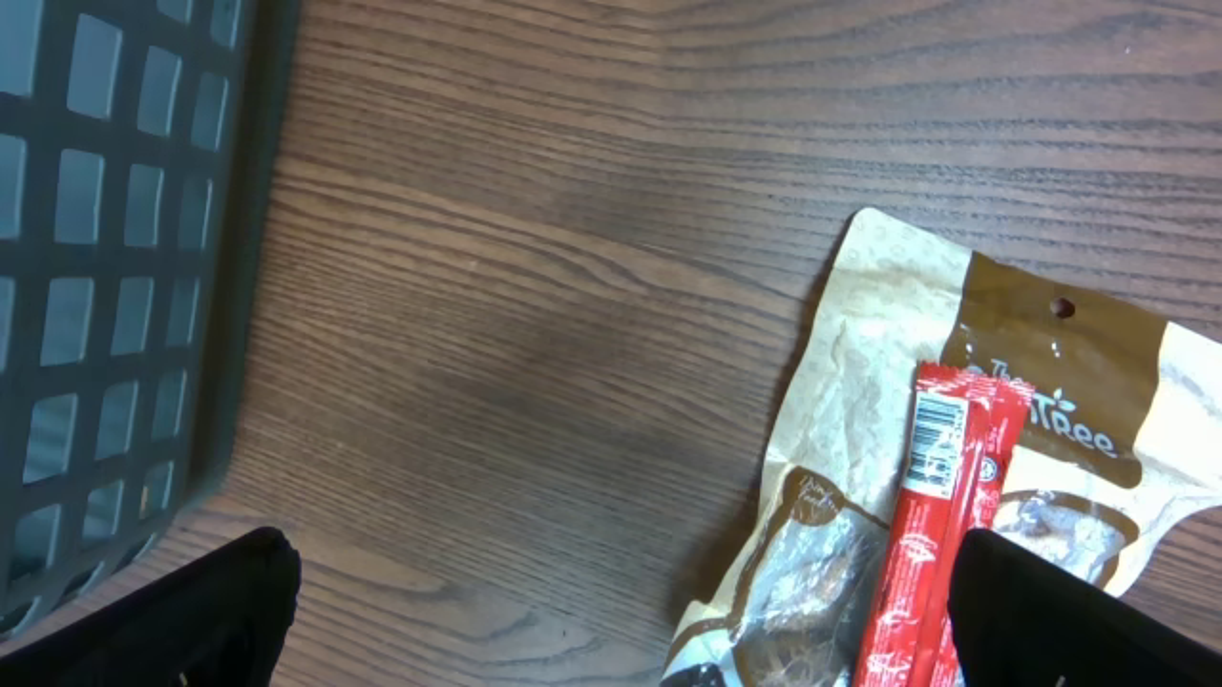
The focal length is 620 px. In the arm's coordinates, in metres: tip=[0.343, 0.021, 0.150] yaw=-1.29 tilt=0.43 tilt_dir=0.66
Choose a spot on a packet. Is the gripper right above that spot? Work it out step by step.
Packet: pixel (1114, 466)
Spot straight below the gripper: (675, 407)
Gap right in the picture ≈ 0.148 m
Gap up in the picture ≈ -0.010 m
Picture right, in the arm's axes = (cos(yaw), sin(yaw)) = (cos(-1.29), sin(-1.29)) = (0.277, -0.961)
Picture up, in the arm's axes = (-sin(yaw), cos(yaw)) = (0.961, 0.277)
Move = gap right × picture right + gap up × picture up = 0.148 × (0.277, -0.961) + (-0.010) × (0.961, 0.277) = (0.031, -0.145) m
Target = tip + move = (0.343, 0.021) + (0.031, -0.145) = (0.374, -0.124) m
Distance to move = √(0.031² + (-0.145)²) = 0.148 m
Lined up (within 0.02 m)? 0.148 ≥ 0.02, so no
